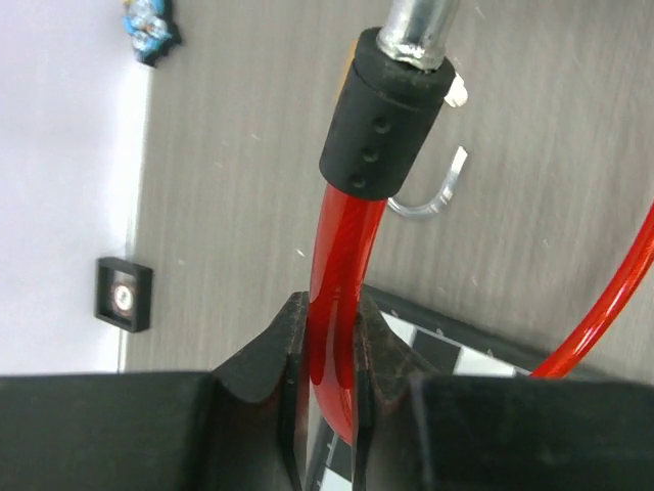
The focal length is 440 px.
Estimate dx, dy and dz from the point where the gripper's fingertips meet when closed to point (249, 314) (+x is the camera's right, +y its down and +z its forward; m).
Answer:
(-0.072, 0.046, 0.267)

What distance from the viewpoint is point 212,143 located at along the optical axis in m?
0.421

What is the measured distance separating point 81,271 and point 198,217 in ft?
0.492

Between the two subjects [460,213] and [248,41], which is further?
[248,41]

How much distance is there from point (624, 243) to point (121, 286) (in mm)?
460

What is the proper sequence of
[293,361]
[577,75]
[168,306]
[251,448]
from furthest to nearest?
[168,306] → [577,75] → [293,361] → [251,448]

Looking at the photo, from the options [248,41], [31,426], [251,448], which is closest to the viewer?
[31,426]

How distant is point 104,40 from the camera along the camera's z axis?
43.8cm

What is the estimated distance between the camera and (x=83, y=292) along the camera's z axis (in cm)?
47.8

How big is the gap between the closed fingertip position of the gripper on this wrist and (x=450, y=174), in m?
0.199

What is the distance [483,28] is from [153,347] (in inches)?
17.15

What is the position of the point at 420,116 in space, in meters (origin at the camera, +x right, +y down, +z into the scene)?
(0.017, -0.024, 0.081)

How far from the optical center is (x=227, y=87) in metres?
0.408

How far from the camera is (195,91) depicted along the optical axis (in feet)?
1.399

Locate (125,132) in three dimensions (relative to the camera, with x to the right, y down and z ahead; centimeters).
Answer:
(-21.3, -11.9, 46.9)

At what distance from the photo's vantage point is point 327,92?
0.359 m

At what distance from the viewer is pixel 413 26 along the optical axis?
73 mm

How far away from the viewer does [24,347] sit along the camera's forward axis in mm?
436

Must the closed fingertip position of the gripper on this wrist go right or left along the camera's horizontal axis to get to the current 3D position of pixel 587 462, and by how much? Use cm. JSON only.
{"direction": "right", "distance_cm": 1.8}

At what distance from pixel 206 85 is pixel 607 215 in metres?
0.351

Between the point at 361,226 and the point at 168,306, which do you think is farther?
the point at 168,306

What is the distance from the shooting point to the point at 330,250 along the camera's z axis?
10.0cm

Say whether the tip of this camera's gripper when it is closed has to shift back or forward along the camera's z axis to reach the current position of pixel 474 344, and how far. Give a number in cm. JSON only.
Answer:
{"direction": "forward", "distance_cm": 14.8}

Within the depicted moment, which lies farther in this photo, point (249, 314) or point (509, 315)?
point (249, 314)

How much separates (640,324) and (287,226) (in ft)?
0.874

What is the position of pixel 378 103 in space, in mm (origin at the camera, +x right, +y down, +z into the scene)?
(9, -25, 79)
